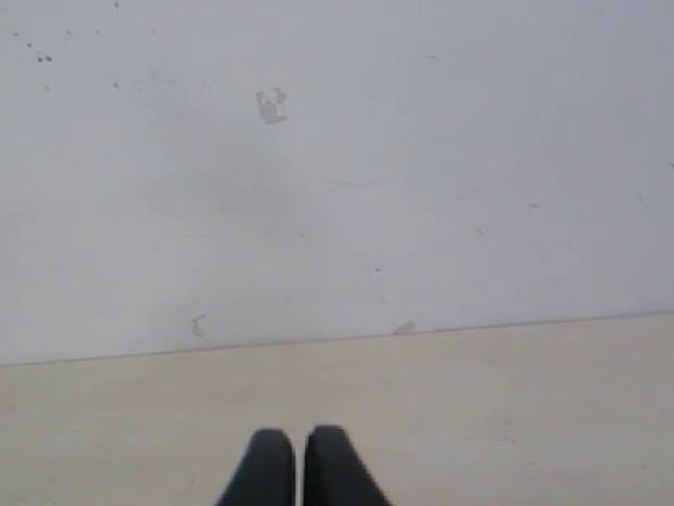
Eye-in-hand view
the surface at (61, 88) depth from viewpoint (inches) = 29
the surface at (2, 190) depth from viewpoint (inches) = 31
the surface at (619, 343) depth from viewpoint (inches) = 27
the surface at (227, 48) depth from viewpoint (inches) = 27
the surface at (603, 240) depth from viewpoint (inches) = 28
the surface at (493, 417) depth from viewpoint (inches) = 24
